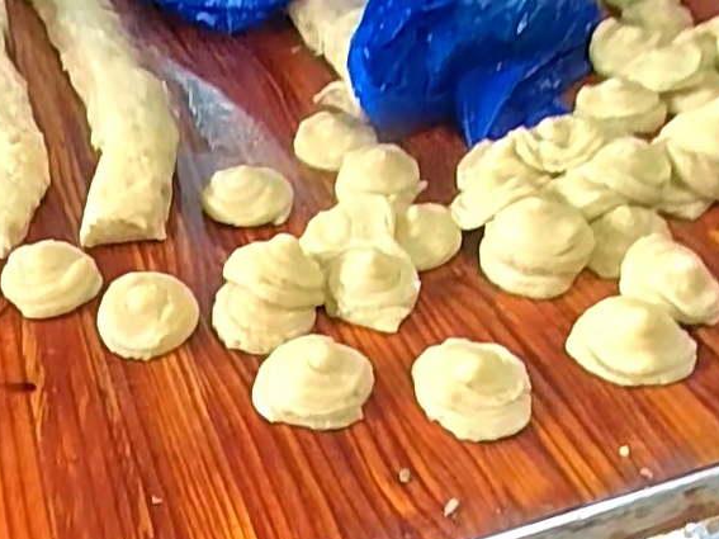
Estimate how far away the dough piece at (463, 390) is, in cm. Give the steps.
Edges: (413, 387), (531, 387)
Physical size ≈ 8.6 cm
Size in pixels = 531 - 413 = 118 px
Focal length ≈ 830 px
Distance = focal length × physical size / size in pixels = 830 × 8.6 / 118 = 60.5 cm
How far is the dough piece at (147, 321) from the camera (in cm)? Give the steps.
Edges: (97, 316), (199, 316)
Physical size ≈ 8.4 cm
Size in pixels = 199 - 97 = 102 px
Distance = focal length × physical size / size in pixels = 830 × 8.4 / 102 = 68.4 cm
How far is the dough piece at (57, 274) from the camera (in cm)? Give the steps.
Edges: (0, 279), (103, 279)
Physical size ≈ 8.8 cm
Size in pixels = 103 - 0 = 103 px
Distance = focal length × physical size / size in pixels = 830 × 8.8 / 103 = 70.9 cm
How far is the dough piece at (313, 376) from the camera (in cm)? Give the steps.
Edges: (253, 383), (374, 383)
Physical size ≈ 9.0 cm
Size in pixels = 374 - 253 = 121 px
Distance = focal length × physical size / size in pixels = 830 × 9.0 / 121 = 61.7 cm
